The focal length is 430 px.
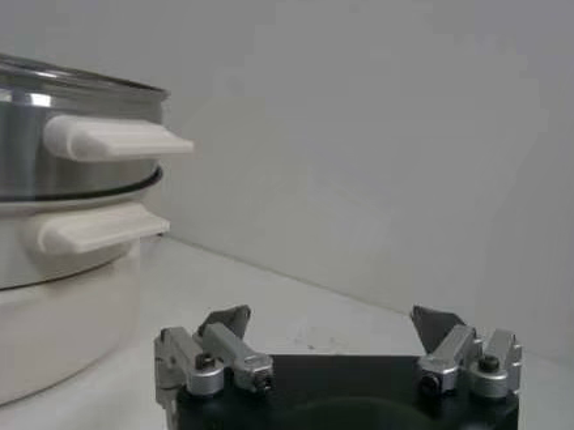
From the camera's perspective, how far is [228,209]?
62.4cm

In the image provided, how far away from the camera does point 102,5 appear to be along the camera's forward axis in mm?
650

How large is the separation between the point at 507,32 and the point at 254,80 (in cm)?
31.4

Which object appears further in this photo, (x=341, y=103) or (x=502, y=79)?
(x=341, y=103)

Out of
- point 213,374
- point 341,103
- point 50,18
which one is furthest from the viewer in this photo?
point 50,18

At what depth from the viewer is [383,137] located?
52.7 centimetres

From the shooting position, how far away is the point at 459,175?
1.649ft

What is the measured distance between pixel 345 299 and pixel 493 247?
0.647ft

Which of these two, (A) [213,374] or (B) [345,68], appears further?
(B) [345,68]

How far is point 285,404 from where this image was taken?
0.138 meters

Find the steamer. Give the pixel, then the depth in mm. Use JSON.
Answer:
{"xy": [7, 135], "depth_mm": 241}

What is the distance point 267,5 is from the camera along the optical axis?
21.86 inches

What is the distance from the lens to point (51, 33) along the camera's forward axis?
27.28 inches

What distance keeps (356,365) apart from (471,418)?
0.044m

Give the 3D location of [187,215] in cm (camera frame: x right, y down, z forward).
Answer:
(-14.7, 0.0, 65.0)

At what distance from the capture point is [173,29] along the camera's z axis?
61.1 cm

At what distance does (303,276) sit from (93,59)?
1.513ft

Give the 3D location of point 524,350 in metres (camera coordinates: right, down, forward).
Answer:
(0.296, 0.169, 0.513)
